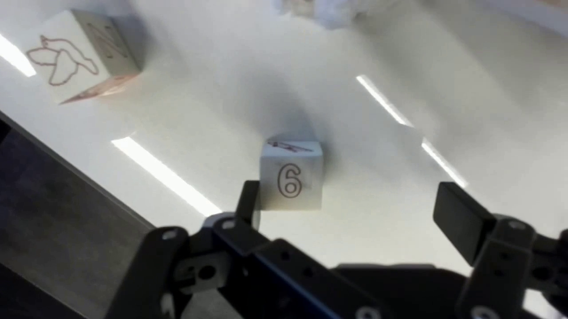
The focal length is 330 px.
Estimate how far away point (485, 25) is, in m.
0.160
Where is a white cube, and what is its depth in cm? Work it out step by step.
Location: (290, 158)
Opposite edges: (291, 141), (291, 210)
Size in pixels = 210 − 141 = 69 px
True size ≈ 3.5 cm
Depth = focal length × true size ÷ size in pixels = 330 × 3.5 ÷ 69 = 16.7 cm
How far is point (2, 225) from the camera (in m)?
1.208
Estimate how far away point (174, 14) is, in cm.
15.9
